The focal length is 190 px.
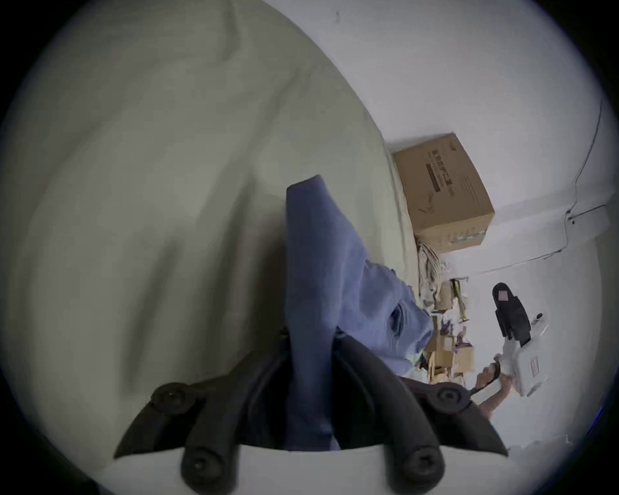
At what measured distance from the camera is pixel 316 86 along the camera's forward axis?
0.287m

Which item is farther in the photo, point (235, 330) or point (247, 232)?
point (247, 232)

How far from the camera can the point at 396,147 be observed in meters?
1.055

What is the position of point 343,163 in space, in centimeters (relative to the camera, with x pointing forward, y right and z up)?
(28.0, 5.5, 13.7)

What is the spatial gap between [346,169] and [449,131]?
1.185m

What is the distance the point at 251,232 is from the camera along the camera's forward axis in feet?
0.399

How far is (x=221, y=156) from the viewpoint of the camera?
0.111 m

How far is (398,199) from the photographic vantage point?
2.244 feet

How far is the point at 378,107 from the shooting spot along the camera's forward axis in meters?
0.784

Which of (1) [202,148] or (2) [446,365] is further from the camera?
(2) [446,365]

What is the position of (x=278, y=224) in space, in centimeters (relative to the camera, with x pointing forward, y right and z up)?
(14.3, -2.4, 1.8)

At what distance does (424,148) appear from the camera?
0.962 meters

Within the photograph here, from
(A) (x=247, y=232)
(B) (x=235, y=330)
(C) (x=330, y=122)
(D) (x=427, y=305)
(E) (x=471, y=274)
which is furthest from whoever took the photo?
(E) (x=471, y=274)

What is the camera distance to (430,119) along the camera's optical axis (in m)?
0.786

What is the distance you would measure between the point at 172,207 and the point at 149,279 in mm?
40

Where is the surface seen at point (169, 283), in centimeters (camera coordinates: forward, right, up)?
(7.5, -7.0, -1.8)

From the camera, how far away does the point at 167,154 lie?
0.081m

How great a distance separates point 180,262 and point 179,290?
0.047 ft

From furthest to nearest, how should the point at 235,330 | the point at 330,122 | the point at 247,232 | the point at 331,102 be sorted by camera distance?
1. the point at 331,102
2. the point at 330,122
3. the point at 247,232
4. the point at 235,330

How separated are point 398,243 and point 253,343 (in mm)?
475

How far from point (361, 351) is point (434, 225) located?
1.000 meters

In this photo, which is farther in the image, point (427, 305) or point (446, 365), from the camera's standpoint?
point (446, 365)

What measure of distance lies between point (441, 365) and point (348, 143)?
7.267 feet
